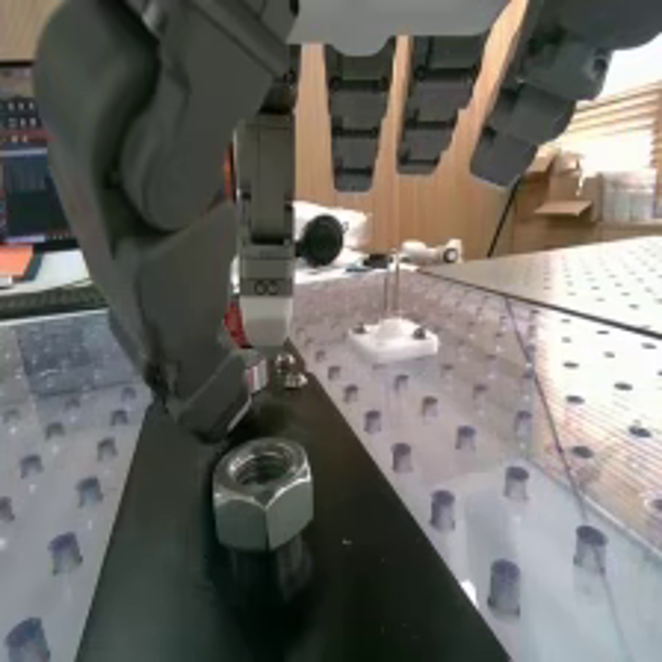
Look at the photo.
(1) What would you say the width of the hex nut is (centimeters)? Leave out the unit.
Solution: 1.8
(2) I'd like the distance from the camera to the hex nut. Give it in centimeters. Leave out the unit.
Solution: 7.2
